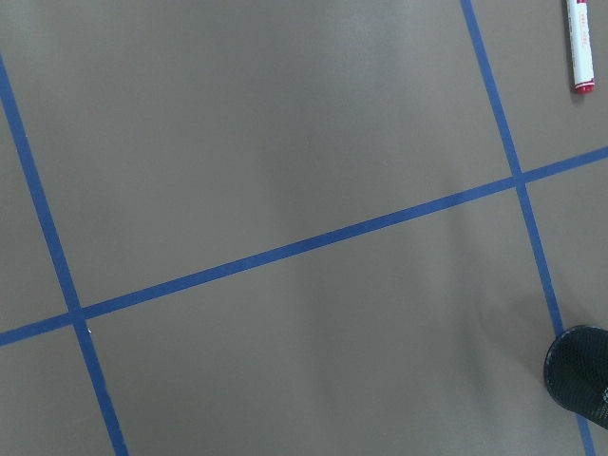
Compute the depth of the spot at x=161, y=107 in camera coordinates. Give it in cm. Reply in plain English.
It's 36.4 cm away.
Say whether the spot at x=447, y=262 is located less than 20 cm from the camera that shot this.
no
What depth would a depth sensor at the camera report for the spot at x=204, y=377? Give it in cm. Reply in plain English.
Roughly 37.1 cm.
